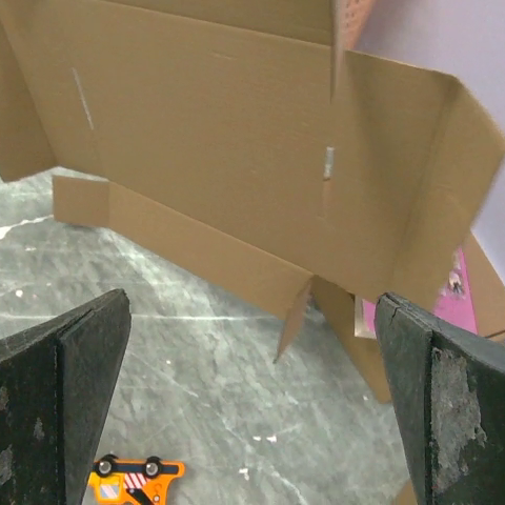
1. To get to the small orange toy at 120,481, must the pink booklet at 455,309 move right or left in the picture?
left
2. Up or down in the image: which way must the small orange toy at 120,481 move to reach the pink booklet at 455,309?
up
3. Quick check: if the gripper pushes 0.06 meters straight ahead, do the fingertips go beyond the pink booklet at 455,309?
no
